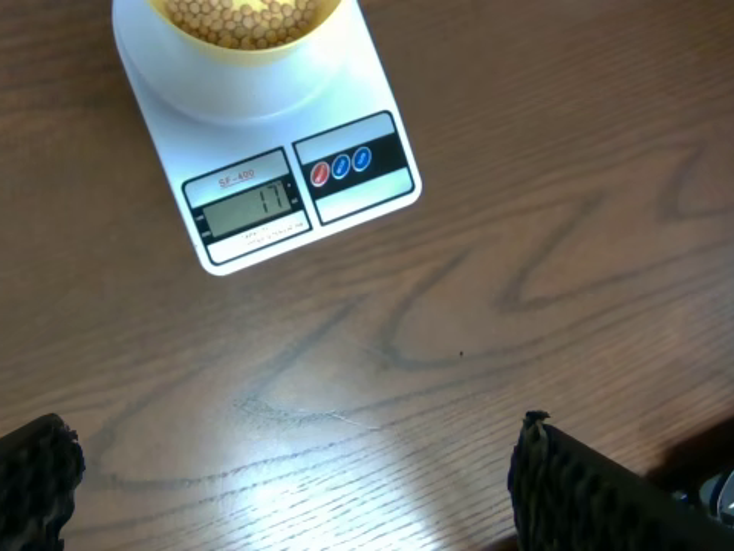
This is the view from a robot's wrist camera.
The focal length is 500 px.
the display at (260, 204) separation from fingertips ... 23.0 centimetres
lateral and vertical end effector move to the scale at (277, 132) ... 1.4 centimetres left; 1.7 centimetres up
the scale at (277, 132) approach-axis distance ahead of gripper ... 24.5 centimetres
